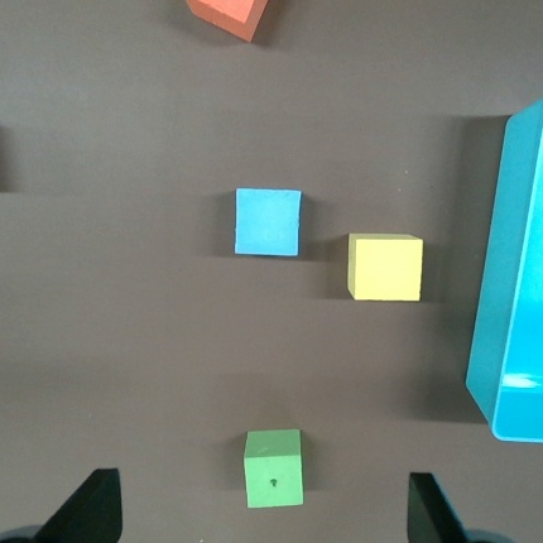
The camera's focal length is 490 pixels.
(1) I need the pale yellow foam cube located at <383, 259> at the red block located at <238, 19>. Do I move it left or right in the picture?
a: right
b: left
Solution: b
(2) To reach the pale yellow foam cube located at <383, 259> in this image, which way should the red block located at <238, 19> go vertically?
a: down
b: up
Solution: a
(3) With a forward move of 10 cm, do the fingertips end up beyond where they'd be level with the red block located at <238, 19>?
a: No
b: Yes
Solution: a
